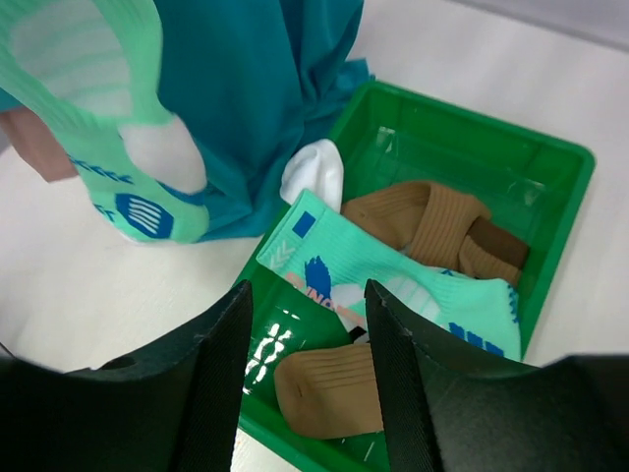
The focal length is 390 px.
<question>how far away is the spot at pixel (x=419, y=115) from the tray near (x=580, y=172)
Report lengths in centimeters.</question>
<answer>around 16.7 centimeters</answer>
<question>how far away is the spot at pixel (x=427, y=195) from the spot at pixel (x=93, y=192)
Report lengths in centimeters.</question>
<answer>around 30.0 centimeters</answer>
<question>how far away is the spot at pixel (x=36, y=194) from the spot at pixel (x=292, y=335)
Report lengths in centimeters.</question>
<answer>around 40.4 centimeters</answer>
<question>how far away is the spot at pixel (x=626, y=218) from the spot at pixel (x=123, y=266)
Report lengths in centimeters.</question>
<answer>around 55.2 centimeters</answer>
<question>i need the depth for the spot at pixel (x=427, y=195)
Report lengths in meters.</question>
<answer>around 0.396 meters</answer>
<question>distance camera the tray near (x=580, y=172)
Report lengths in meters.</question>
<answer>around 0.352 meters</answer>
